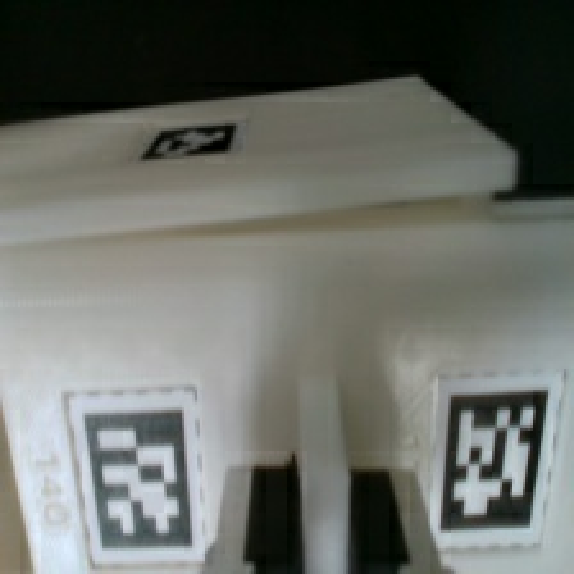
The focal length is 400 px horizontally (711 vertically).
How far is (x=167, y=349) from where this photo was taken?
0.077 metres

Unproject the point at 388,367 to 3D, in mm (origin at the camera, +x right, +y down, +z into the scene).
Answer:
(19, 9, 79)

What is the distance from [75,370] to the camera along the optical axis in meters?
0.078

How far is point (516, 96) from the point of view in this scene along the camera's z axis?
12.5 centimetres

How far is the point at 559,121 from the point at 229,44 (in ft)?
0.338

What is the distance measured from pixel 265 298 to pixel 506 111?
0.304ft

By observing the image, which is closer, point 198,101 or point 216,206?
point 216,206

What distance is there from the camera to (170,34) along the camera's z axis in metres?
0.120

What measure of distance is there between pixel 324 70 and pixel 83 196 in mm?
73

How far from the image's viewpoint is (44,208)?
0.235 ft

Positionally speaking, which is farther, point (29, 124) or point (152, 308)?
point (29, 124)

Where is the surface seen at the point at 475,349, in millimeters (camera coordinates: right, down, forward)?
(35, 7, 78)

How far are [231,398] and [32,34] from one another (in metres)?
0.093

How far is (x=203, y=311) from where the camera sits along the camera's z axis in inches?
3.00

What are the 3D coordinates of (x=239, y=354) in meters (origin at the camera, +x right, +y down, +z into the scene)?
(-0.010, 0.008, 0.078)

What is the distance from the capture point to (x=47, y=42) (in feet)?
0.393

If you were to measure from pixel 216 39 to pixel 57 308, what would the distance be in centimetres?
6.5

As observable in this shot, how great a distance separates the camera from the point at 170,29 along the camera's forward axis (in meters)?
0.119

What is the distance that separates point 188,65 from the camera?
12.1cm

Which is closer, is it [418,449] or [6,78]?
[418,449]

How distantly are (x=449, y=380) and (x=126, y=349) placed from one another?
6.2cm
